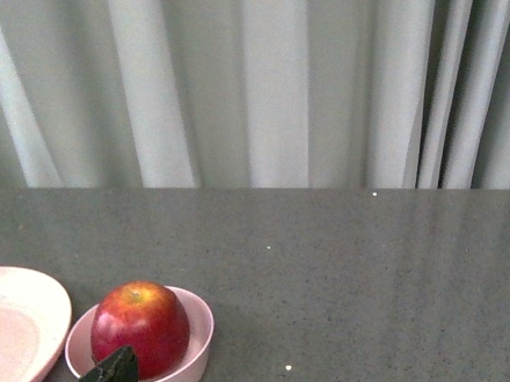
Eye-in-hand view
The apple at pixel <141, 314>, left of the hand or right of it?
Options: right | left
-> left
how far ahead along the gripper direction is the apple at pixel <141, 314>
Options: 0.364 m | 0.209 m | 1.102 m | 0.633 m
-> 0.209 m
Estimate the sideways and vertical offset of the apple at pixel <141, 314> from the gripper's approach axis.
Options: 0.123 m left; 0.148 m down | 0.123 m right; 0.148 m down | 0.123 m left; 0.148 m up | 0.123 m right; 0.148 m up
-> 0.123 m left; 0.148 m down
